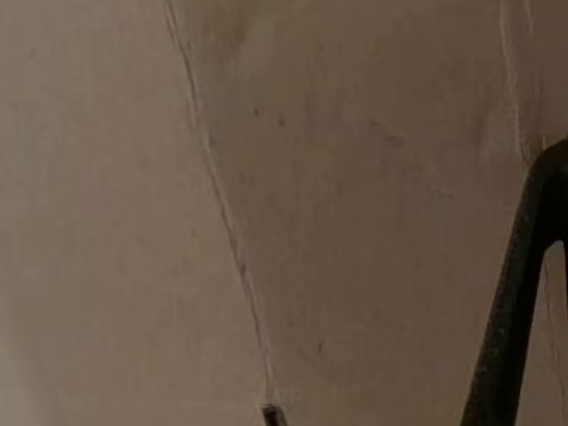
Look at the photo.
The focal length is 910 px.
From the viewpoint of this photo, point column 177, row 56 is 244 millimetres away.
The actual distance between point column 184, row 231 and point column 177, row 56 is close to 48 millimetres.
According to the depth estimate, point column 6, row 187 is 277 millimetres from the camera.
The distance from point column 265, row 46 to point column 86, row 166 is 71 millimetres.
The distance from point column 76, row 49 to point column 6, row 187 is 46 millimetres.
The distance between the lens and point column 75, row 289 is 278 millimetres.
